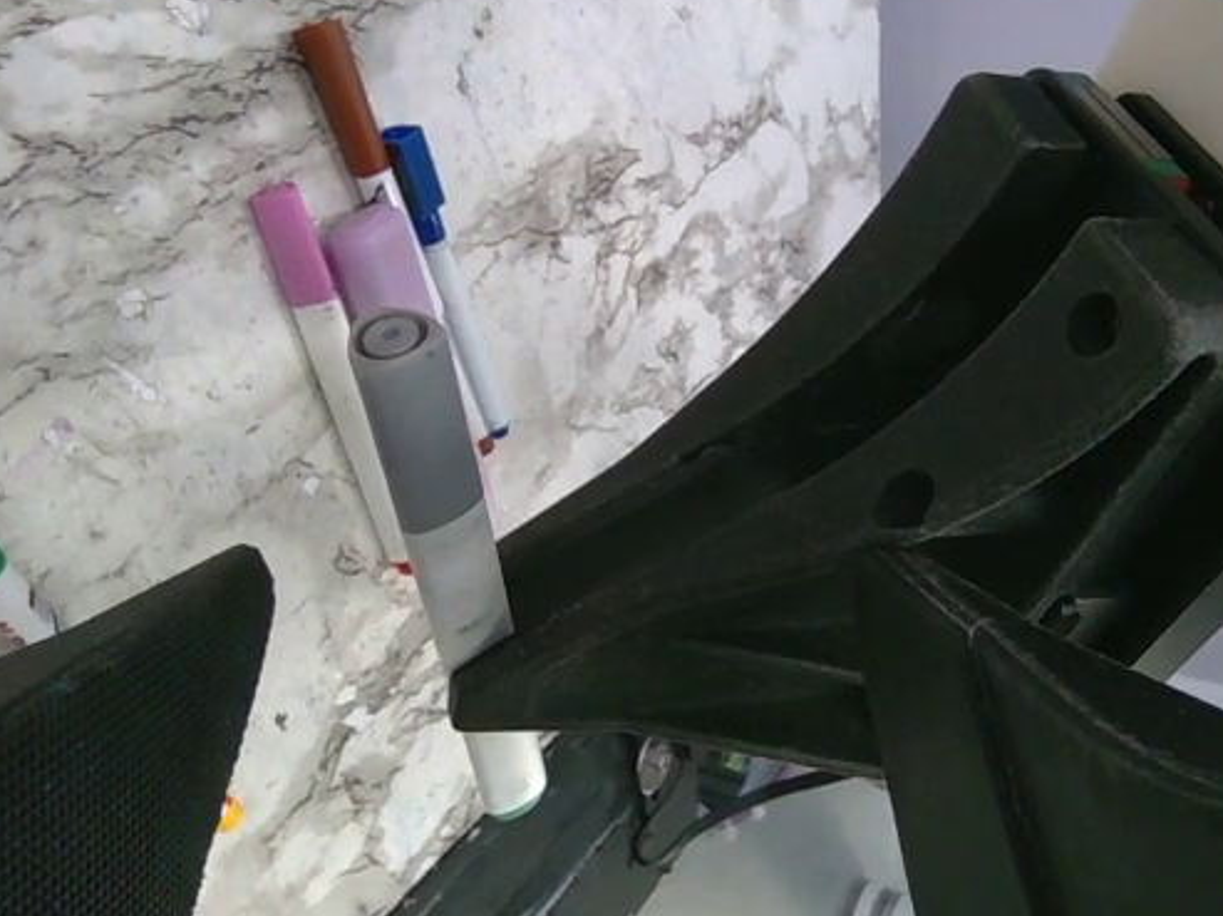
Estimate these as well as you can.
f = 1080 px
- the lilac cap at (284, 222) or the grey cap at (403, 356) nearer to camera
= grey cap
